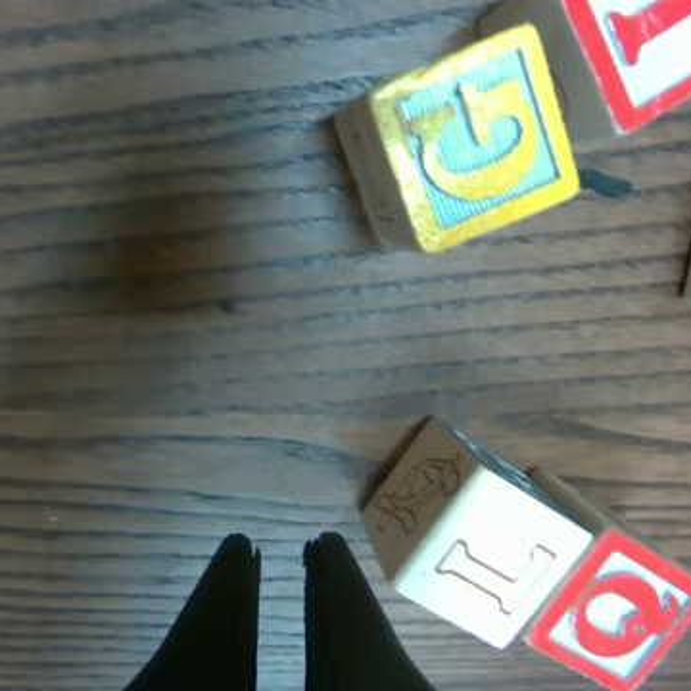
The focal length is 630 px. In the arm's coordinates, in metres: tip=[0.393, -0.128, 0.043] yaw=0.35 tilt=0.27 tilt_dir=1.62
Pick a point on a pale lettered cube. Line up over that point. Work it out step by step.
Pale lettered cube: at (478, 544)
Spot straight below the gripper: (253, 450)
Gap right in the image ~ 0.043 m
Gap up in the image ~ -0.008 m
Image right, in the arm's axes = (cos(yaw), sin(yaw)) = (cos(0.35), sin(0.35)) = (0.939, 0.343)
Image up, in the arm's axes = (-sin(yaw), cos(yaw)) = (-0.343, 0.939)
Move = gap right * image right + gap up * image up = 0.043 * (0.939, 0.343) + (-0.008) * (-0.343, 0.939) = (0.043, 0.007) m
Target = tip + move = (0.393, -0.128) + (0.043, 0.007) = (0.436, -0.121) m
Length of the move = sqrt(0.043**2 + 0.007**2) = 0.044 m
Already lined up (within 0.02 m)? 0.044 >= 0.02, so no
